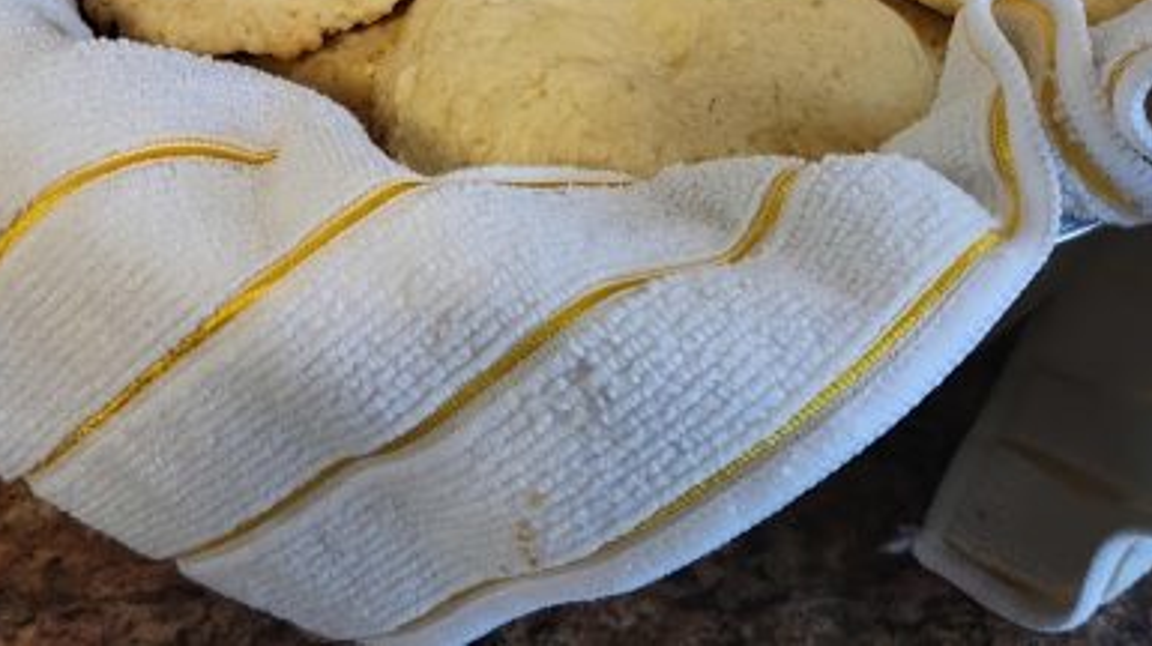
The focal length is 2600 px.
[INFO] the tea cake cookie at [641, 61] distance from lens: 15.5 inches
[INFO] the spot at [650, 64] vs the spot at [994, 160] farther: the spot at [650, 64]
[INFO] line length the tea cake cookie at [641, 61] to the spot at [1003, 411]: 3.1 inches
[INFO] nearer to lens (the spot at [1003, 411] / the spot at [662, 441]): the spot at [662, 441]
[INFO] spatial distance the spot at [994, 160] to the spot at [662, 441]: 2.2 inches
